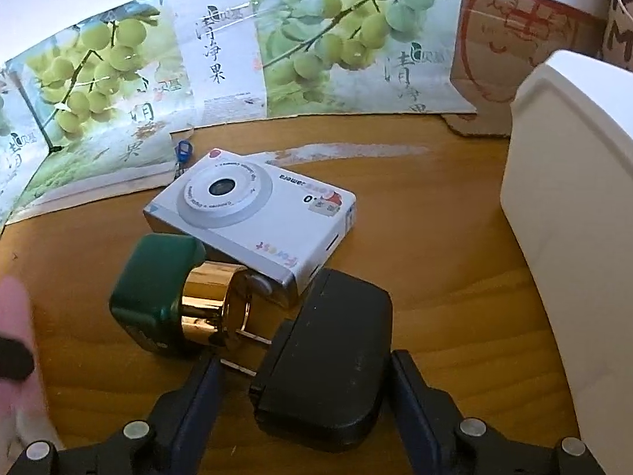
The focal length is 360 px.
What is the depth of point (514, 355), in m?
0.126
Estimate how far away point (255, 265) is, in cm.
13.7
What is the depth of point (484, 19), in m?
0.212
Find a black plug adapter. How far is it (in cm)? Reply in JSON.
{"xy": [317, 386], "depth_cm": 10.0}
